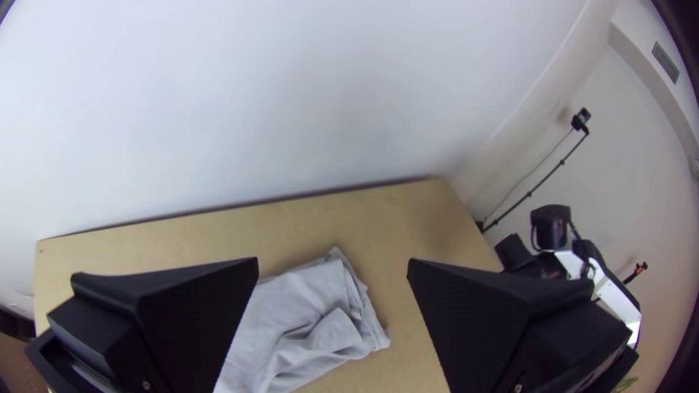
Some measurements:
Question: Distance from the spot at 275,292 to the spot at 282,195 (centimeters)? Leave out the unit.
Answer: 25.2

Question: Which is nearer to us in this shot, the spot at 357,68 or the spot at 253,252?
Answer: spot at 357,68

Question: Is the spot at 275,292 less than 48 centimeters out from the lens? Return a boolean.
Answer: True

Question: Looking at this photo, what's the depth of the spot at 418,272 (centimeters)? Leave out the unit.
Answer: 9.6

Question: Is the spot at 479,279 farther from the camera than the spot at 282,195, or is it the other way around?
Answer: spot at 282,195

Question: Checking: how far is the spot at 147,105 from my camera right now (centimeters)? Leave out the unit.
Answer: 24.6

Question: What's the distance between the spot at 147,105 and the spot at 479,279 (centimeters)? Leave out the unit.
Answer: 37.1

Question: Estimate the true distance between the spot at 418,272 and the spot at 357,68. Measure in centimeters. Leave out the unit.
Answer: 35.9

